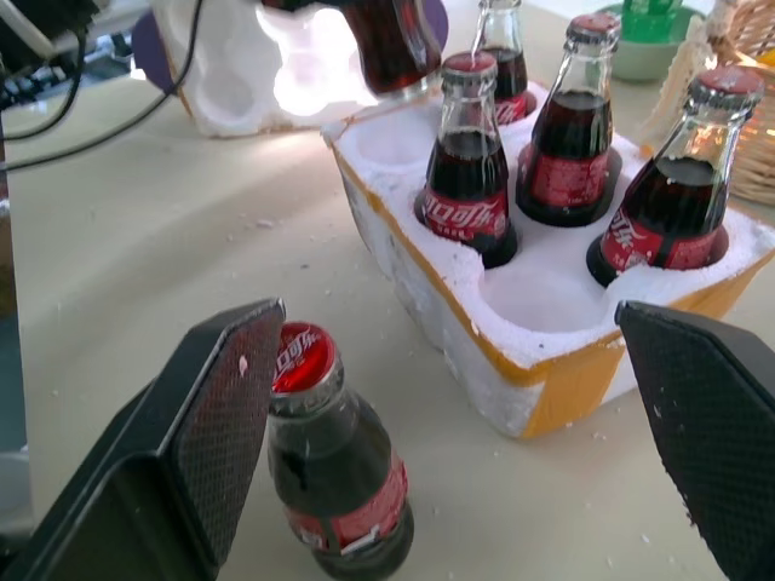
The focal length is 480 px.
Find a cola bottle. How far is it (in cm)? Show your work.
Pixel: (669, 218)
Edge pixels: (649, 160), (724, 207)
Size in pixels = √((724 − 649)² + (207 − 160)²) = 89 px
Actual size ≈ 4.3 cm
Depth = focal length × actual size ÷ size in pixels = 480 × 4.3 ÷ 89 = 23.2 cm
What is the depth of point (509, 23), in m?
0.327
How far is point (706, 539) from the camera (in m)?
0.073
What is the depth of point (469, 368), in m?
0.274
